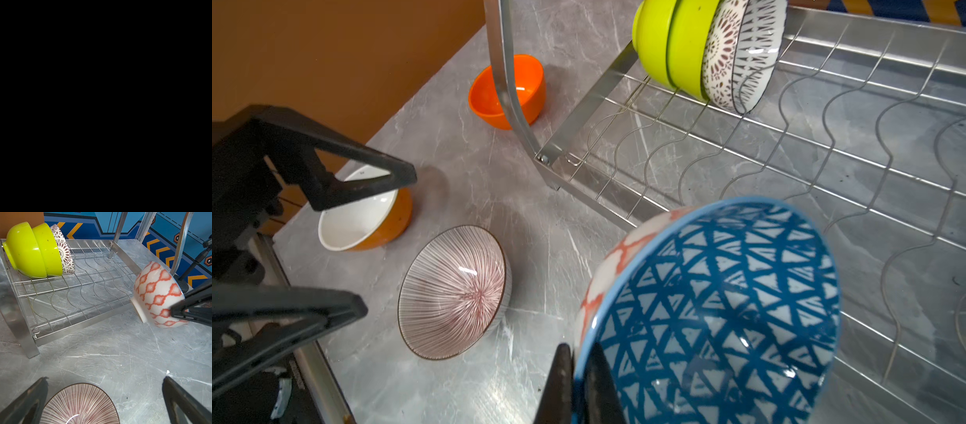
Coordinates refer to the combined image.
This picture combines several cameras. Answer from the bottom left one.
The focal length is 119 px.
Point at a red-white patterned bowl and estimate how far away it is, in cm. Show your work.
Pixel: (158, 294)
Edge pixels: (142, 269), (172, 327)
Apparent size = sqrt((172 - 142)^2 + (327 - 269)^2) = 65 px
True size: about 9.6 cm
Depth = focal length * true size / apparent size = 119 * 9.6 / 65 = 17.6 cm
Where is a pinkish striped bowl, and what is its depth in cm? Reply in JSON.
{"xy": [81, 404], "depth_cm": 19.7}
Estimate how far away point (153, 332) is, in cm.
35.6
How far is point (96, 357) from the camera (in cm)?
26.8
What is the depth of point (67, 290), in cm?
35.4
